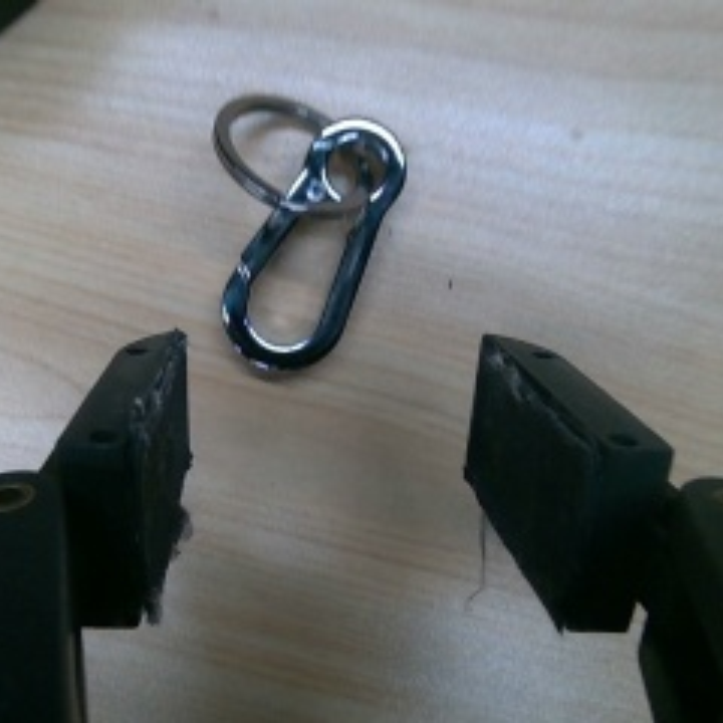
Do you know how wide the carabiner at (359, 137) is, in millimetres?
20 mm
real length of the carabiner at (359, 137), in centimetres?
5.1 cm
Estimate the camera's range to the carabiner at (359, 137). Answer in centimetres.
12.3 cm
